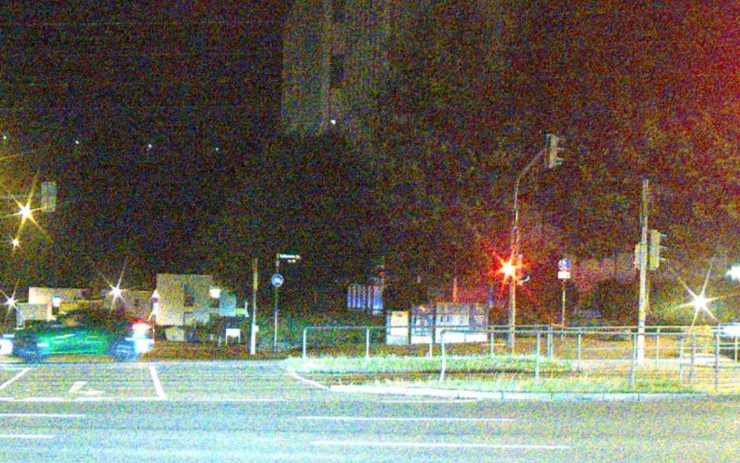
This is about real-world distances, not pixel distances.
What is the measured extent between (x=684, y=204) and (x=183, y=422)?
132 feet

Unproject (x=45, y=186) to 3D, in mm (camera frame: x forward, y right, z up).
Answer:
(52021, -11744, 1553)

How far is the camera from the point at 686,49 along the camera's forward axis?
5435 cm

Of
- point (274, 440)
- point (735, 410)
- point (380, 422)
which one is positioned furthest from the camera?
point (735, 410)

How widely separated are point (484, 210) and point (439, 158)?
3.47 m

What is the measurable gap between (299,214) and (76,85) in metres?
31.1

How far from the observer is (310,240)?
5827 centimetres

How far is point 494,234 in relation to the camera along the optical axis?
175 ft

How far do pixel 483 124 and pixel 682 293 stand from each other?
40.2 feet

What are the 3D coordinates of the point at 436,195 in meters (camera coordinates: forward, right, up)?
(52.43, 2.34, 1.20)

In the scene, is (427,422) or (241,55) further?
(241,55)

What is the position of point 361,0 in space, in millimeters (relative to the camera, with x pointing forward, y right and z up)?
(72261, -481, 10803)

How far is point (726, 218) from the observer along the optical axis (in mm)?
54148

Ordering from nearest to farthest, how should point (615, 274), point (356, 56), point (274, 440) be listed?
point (274, 440) → point (615, 274) → point (356, 56)

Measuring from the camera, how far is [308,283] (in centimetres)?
5992

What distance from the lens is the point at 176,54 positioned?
102ft

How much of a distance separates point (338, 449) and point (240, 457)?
1.41 meters

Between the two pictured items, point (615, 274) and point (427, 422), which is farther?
point (615, 274)

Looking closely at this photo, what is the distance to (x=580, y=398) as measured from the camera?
23308 millimetres

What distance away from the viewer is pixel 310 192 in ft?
192

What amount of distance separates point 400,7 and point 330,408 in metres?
44.2

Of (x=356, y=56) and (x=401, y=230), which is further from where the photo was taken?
(x=356, y=56)

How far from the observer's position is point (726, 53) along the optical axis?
54.8m
